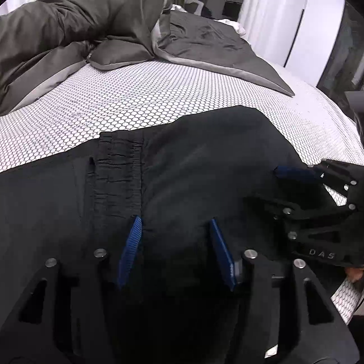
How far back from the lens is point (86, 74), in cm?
It's about 34.6 cm away.
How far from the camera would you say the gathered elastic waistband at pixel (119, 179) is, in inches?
6.0 in from the camera.
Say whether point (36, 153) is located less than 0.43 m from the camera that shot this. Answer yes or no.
Yes.
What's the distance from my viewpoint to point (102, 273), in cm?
Looks like 6.3 cm.
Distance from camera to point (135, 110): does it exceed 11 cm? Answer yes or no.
Yes.
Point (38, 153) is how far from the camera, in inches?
About 7.5 in.
